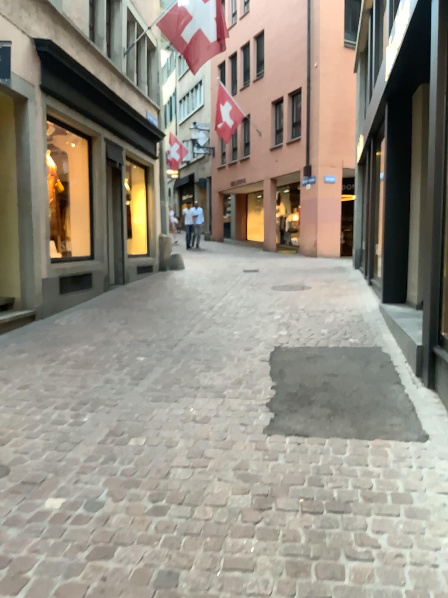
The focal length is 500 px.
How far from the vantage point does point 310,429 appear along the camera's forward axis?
2996 millimetres

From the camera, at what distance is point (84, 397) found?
3.63 m

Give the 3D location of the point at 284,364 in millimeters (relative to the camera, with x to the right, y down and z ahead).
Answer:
(530, 619, 4324)

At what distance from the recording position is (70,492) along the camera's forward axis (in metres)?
2.40

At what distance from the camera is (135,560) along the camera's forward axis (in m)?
1.90

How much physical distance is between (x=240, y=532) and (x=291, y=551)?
228 mm

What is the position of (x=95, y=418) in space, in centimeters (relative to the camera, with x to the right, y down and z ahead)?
(-83, 81, 326)

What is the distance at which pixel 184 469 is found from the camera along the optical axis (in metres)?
2.58

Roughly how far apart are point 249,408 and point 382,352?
1.72m

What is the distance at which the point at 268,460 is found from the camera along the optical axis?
8.68ft

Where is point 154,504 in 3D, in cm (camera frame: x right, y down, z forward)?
(-31, 96, 227)

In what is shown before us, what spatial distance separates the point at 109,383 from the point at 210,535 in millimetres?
2086

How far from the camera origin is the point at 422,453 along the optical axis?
2.66m

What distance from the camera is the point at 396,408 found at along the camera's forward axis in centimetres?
325

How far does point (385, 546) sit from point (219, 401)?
1699mm

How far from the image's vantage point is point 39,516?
2217 millimetres

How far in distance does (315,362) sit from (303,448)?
1.66 m
